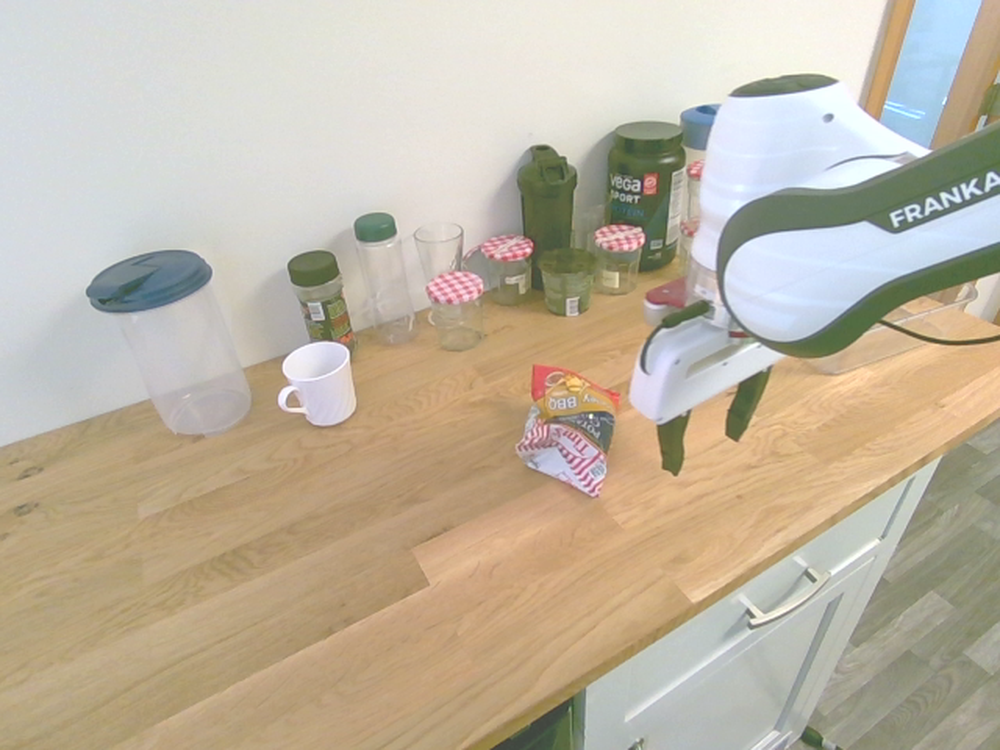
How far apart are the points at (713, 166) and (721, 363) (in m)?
0.166
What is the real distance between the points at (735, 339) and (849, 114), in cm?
18.3
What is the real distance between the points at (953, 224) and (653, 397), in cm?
25.6
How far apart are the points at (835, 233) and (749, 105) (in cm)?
14.1
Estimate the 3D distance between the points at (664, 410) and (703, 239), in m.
0.141
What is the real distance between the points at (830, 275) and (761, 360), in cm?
24.8
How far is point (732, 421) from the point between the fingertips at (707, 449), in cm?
4.2
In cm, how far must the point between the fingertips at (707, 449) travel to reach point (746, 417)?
5.0
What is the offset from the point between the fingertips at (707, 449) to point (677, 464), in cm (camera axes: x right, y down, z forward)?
-3.9, 1.1, -3.1
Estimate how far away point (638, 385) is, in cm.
52.4
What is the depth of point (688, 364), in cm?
50.4
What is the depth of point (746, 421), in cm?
62.7
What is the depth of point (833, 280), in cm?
32.8
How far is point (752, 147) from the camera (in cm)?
41.9
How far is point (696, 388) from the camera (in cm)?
52.8
